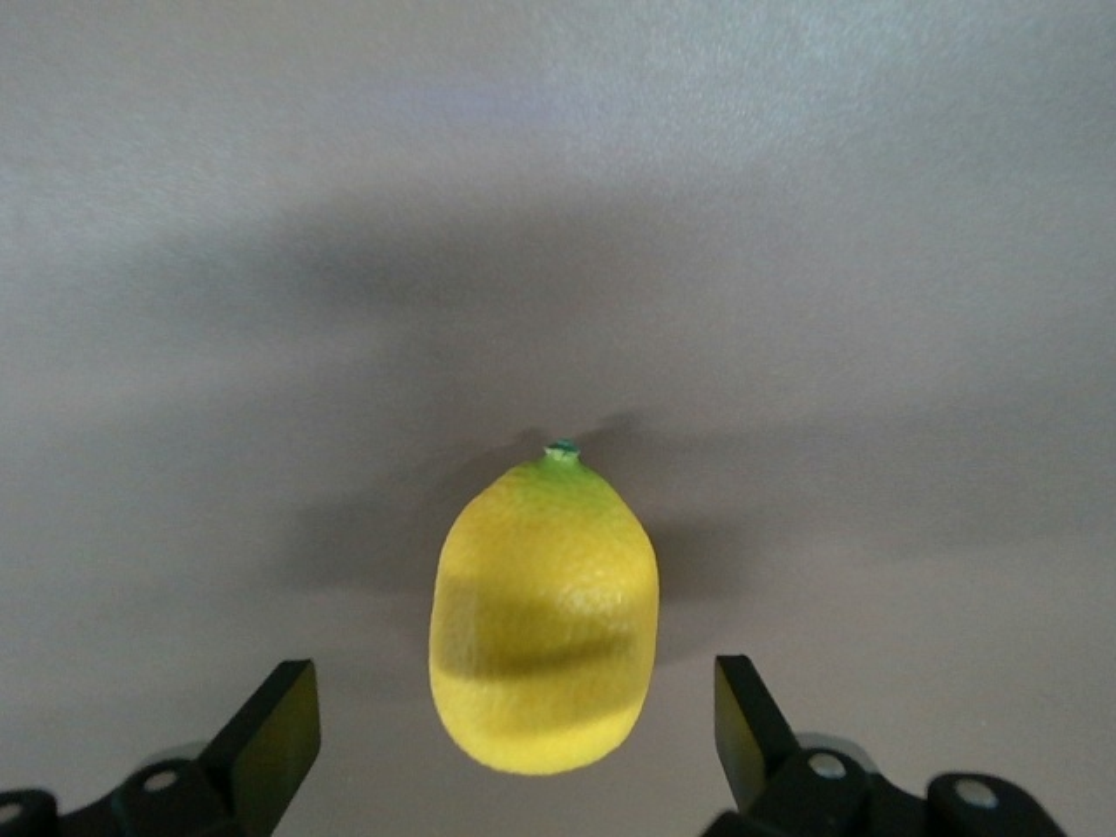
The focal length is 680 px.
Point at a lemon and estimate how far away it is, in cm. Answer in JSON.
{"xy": [544, 618], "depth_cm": 15.7}
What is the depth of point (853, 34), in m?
0.16
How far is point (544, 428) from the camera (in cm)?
20.0
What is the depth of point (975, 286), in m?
0.18
